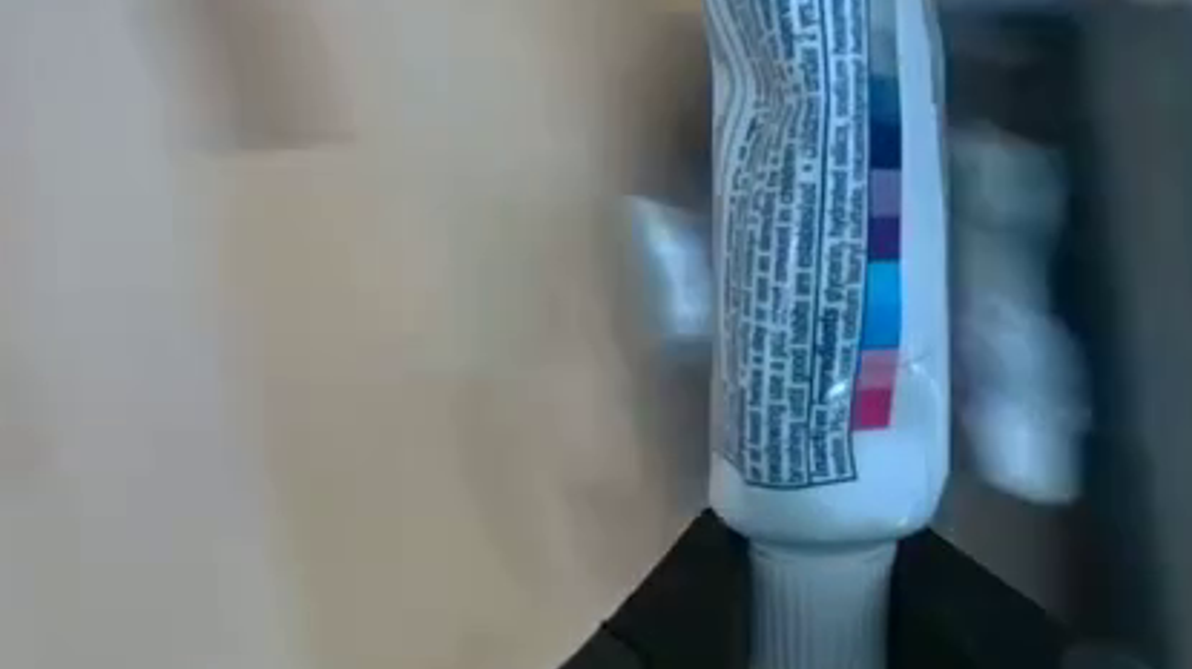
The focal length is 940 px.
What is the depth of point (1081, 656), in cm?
7.1
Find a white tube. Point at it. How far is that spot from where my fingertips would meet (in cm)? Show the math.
Where the fingertips would meet: pixel (815, 555), depth ≈ 10.9 cm
White tube: pixel (828, 363), depth ≈ 8.4 cm
Forward = object depth - fingertip depth = 8.4 - 10.9 = -2.5 cm
Right of the fingertips ≈ -0.1 cm
Down from the fingertips ≈ -2.2 cm
Straight-line distance = sqrt(forward^2 + right^2 + down^2) = sqrt((-2.5)^2 + (-0.1)^2 + (-2.2)^2) = 3.3 cm
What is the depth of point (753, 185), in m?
0.084
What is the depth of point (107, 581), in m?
0.229
